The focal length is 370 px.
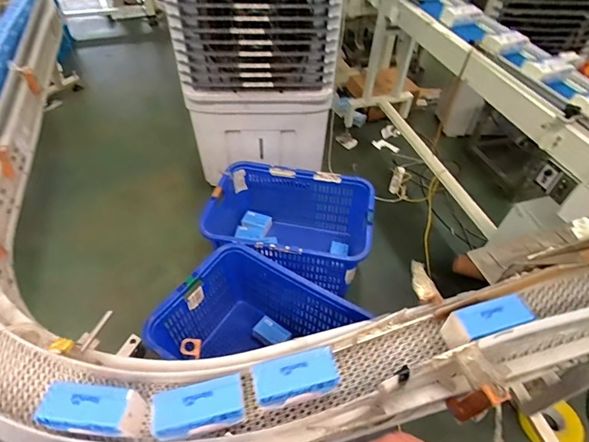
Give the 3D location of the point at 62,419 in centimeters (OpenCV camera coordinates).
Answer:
(-36.2, 31.1, 57.3)

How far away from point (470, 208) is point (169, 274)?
4.490 feet

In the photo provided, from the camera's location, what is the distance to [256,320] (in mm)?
1537

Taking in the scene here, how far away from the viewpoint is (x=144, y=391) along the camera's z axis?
67.4 cm

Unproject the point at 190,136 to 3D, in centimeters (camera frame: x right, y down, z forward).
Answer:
(-59.1, -47.9, 207.2)

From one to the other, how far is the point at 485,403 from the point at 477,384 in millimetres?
29

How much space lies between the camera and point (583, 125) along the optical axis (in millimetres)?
1110

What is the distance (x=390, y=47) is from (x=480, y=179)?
1.062 meters

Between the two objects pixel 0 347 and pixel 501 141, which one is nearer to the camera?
pixel 0 347

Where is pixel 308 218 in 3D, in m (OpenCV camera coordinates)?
(0.070, -0.011, 1.881)

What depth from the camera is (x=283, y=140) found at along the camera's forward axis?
1.789 m

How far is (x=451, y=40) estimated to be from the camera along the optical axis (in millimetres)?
1464

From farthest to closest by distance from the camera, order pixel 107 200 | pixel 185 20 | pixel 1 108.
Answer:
pixel 107 200 → pixel 185 20 → pixel 1 108

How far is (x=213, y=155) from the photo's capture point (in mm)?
1810

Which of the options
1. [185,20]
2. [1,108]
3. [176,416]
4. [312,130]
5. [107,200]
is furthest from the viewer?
[107,200]

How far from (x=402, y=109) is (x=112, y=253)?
6.352ft

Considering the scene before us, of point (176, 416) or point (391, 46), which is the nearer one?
point (176, 416)

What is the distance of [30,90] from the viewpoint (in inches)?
54.01

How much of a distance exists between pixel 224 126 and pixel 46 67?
77.5cm

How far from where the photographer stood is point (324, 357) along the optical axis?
63.3 cm

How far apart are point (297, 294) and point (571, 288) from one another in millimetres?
844

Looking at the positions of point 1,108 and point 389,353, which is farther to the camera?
point 1,108

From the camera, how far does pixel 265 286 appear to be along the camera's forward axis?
147.3 centimetres
